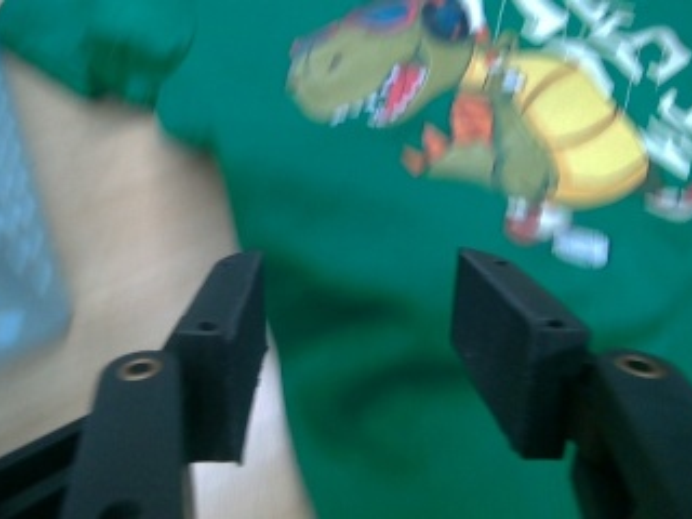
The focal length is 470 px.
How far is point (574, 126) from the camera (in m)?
0.219
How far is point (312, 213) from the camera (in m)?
0.194
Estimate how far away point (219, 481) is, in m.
0.150
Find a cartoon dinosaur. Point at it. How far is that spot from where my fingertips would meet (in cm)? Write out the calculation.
Where the fingertips would meet: at (354, 286), depth ≈ 11.2 cm
Cartoon dinosaur: at (541, 143), depth ≈ 21.3 cm
Ahead = object depth - fingertip depth = 21.3 - 11.2 = 10.1 cm
Right of the fingertips ≈ 9.6 cm
Down from the fingertips ≈ -5.9 cm
Total distance = sqrt(ahead^2 + right^2 + down^2) = sqrt(10.1^2 + 9.6^2 + (-5.9)^2) = 15.1 cm
